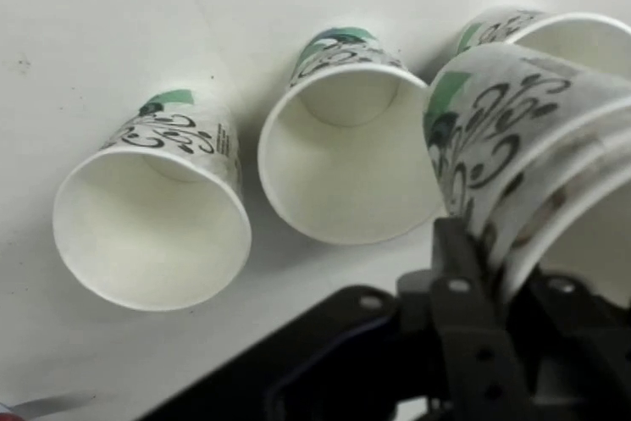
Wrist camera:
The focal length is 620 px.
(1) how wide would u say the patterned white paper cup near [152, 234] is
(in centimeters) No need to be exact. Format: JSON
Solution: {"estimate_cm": 8}
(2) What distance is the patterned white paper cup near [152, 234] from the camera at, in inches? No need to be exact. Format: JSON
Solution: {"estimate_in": 13}
